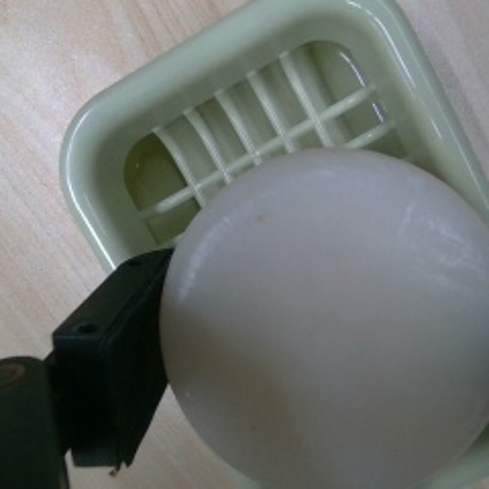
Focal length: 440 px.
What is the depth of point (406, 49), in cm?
8.5
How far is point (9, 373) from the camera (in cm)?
6.3
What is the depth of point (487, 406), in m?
0.077
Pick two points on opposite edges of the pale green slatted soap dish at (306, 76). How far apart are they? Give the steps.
Real size: about 8.3 cm
Edges: (66, 140), (457, 124)
Apparent size = sqrt((457 - 66)^2 + (140 - 124)^2) = 391 px
